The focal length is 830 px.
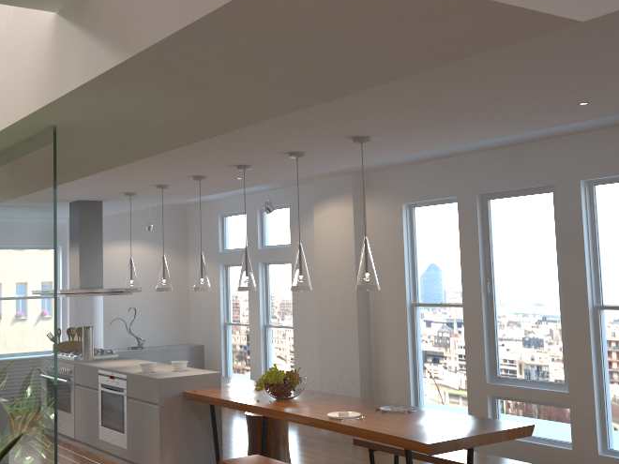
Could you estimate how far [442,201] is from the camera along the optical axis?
26.4ft

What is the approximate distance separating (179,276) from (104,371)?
413 centimetres

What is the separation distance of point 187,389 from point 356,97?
370cm

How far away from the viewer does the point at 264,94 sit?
285cm

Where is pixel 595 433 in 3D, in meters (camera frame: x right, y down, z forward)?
(2.20, 1.55, 6.61)

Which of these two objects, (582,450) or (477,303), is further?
(477,303)

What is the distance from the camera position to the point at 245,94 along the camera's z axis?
2841 millimetres

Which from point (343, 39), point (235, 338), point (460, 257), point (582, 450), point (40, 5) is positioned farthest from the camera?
point (235, 338)

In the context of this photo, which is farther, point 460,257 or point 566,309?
point 460,257

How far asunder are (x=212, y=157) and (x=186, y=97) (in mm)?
3231

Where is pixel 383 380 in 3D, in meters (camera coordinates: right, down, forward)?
(0.74, 1.50, 8.58)

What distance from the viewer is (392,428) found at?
5113mm

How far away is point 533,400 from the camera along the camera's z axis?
7.08 meters

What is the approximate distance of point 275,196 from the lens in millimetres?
10177

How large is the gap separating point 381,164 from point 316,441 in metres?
2.82

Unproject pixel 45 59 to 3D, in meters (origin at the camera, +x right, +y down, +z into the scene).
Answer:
(-0.94, -0.62, 2.90)

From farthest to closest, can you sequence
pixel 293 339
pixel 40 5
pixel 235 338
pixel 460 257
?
pixel 235 338
pixel 293 339
pixel 460 257
pixel 40 5

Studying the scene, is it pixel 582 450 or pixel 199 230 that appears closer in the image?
pixel 582 450

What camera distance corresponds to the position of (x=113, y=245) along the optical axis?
11.3 m

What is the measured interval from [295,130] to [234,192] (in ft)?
17.6

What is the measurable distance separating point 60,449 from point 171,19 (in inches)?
276

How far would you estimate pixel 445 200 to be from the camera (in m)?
7.98

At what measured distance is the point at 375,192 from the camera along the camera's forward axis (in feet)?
28.5
